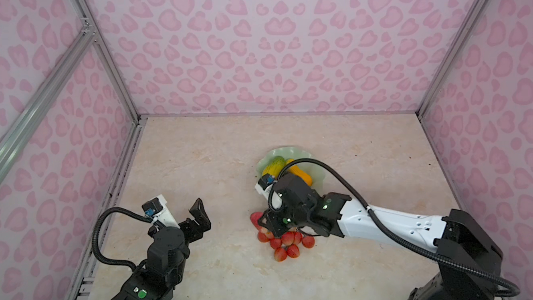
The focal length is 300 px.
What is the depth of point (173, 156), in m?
1.11
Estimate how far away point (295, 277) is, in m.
0.84
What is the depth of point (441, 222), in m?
0.48
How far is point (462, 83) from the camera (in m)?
1.04
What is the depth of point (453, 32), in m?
1.00
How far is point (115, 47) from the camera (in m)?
1.03
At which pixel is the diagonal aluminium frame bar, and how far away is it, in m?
(45, 90), 0.747 m
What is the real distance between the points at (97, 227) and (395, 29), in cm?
100.7
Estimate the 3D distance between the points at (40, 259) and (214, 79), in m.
0.76
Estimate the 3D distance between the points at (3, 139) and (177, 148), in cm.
54.8
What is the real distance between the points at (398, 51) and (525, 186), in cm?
55.5
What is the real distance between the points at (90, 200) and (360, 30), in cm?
105.1
